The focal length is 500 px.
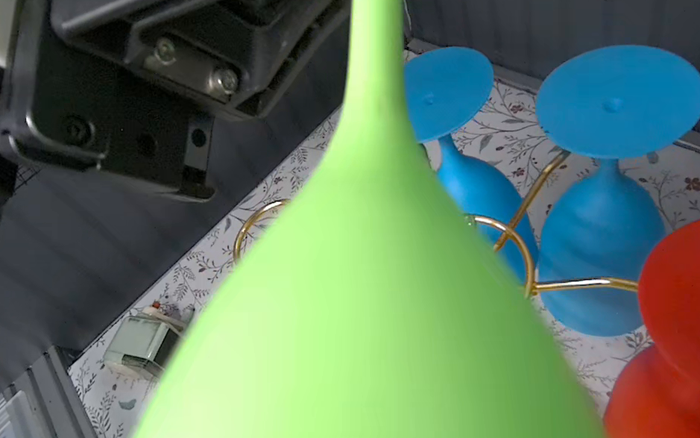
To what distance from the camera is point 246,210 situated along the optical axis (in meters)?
0.77

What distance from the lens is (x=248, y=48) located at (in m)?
0.15

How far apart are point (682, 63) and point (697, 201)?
0.36 meters

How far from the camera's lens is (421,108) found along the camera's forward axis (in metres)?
0.30

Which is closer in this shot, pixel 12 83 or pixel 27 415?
pixel 12 83

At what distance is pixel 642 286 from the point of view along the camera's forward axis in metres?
0.19

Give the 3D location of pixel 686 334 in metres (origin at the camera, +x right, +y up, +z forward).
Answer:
(0.122, -0.040, 0.177)

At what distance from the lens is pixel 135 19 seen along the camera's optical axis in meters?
0.12

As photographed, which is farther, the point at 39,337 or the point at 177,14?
the point at 39,337

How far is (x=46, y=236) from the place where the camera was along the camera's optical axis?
676 mm

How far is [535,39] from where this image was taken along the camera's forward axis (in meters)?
0.71

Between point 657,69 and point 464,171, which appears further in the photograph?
point 464,171

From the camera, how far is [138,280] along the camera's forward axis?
792mm

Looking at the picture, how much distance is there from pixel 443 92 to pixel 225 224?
0.54m

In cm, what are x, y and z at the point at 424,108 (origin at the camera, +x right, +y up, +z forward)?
(4.3, 6.0, 29.6)

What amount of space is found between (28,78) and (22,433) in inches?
28.19

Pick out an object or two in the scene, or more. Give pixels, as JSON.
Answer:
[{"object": "bowl", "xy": [368, 430]}]

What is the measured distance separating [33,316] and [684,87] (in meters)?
0.79
